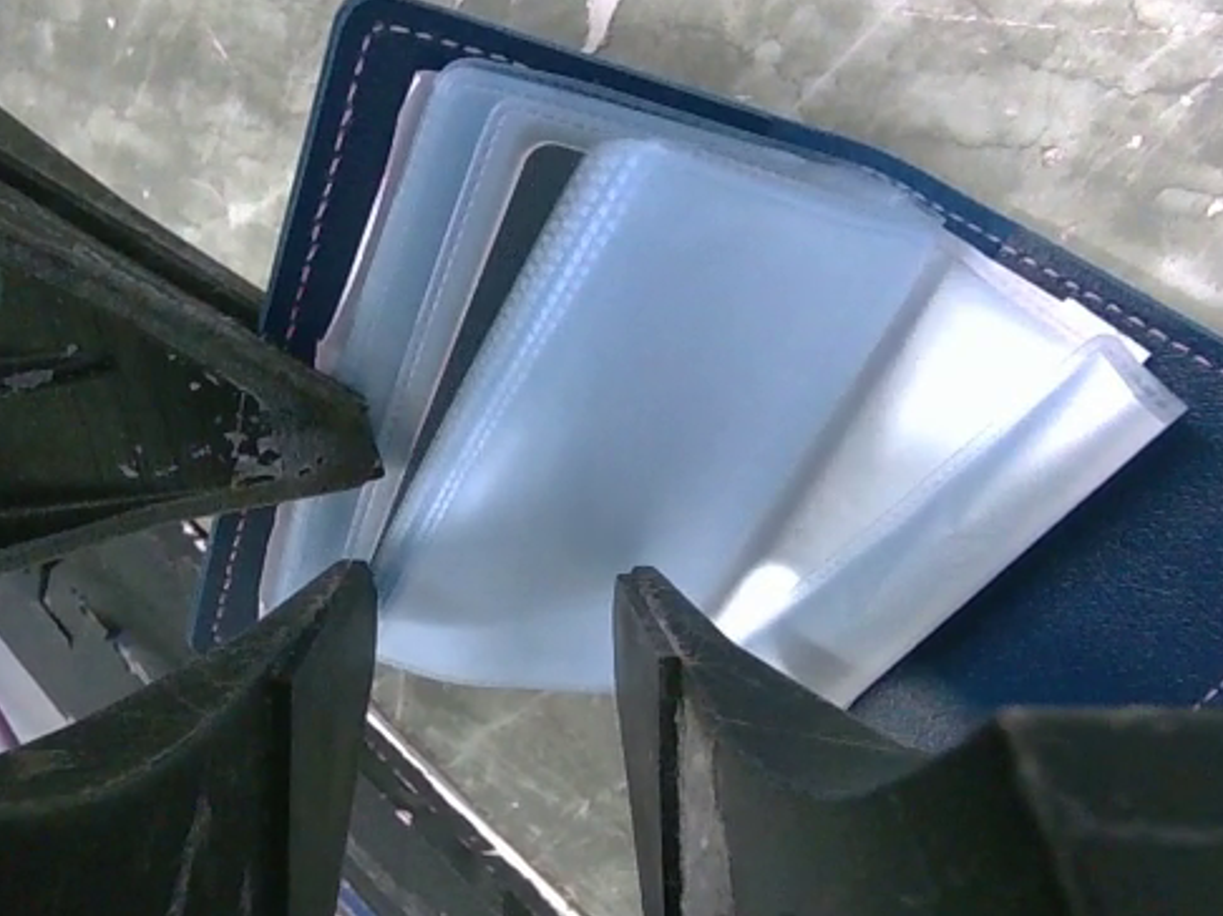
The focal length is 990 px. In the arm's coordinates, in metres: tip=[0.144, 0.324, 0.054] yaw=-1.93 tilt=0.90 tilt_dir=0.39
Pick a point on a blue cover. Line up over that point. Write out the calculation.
Blue cover: pixel (1171, 595)
Where the gripper would land: (511, 572)
Gap right in the picture ≈ 0.079 m
Gap up in the picture ≈ 0.004 m
Picture right, in the arm's axes = (cos(yaw), sin(yaw)) = (cos(-1.93), sin(-1.93)) = (-0.352, -0.936)
Picture up, in the arm's axes = (-sin(yaw), cos(yaw)) = (0.936, -0.352)
Move = gap right * picture right + gap up * picture up = 0.079 * (-0.352, -0.936) + 0.004 * (0.936, -0.352) = (-0.024, -0.075) m
New position = tip + move = (0.144, 0.324) + (-0.024, -0.075) = (0.120, 0.249) m
Length of the move = sqrt((-0.024)^2 + (-0.075)^2) = 0.079 m
Lined up before the move (within 0.02 m)? 0.079 >= 0.02, so no
